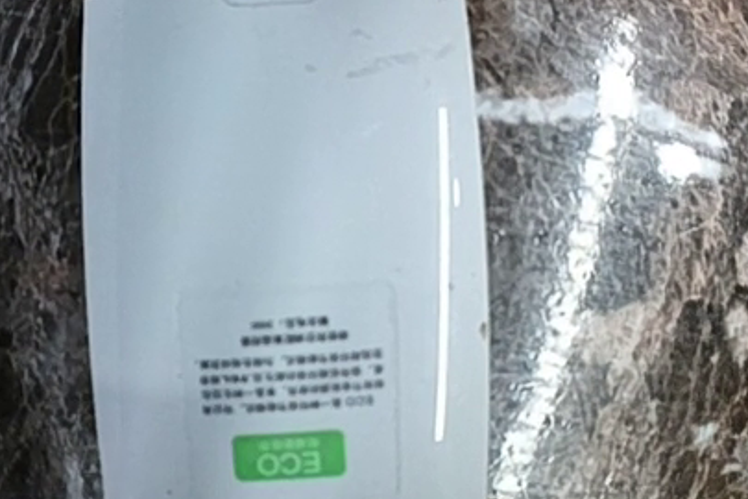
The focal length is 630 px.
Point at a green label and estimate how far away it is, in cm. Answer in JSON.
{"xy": [289, 455], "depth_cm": 7.9}
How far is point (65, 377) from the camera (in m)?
0.10
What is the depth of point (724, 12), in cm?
9.6
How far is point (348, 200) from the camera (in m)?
0.08
